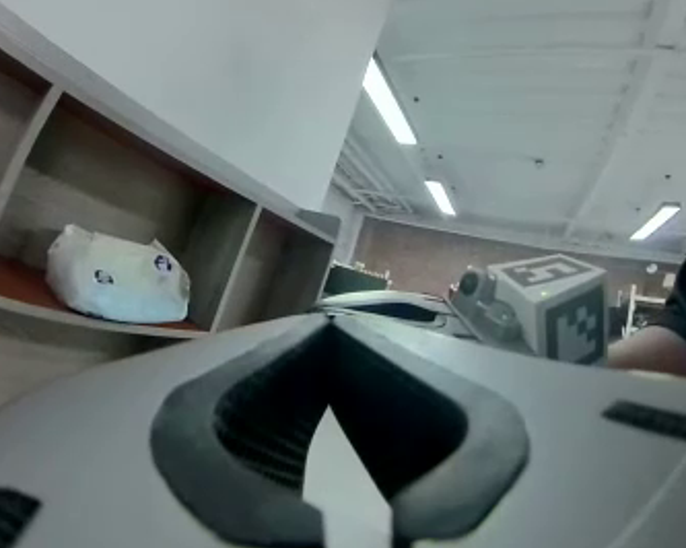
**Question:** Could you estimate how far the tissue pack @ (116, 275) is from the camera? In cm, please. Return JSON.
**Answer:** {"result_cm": 28.8}

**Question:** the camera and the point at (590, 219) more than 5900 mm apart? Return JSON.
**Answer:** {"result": false}

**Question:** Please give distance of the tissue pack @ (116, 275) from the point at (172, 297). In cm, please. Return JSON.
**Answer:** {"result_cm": 7.0}

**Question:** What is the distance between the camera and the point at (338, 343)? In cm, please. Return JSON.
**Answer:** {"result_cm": 10.9}

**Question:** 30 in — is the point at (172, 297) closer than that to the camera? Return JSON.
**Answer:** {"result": true}

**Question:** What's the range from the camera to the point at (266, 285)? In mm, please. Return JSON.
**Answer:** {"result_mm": 682}

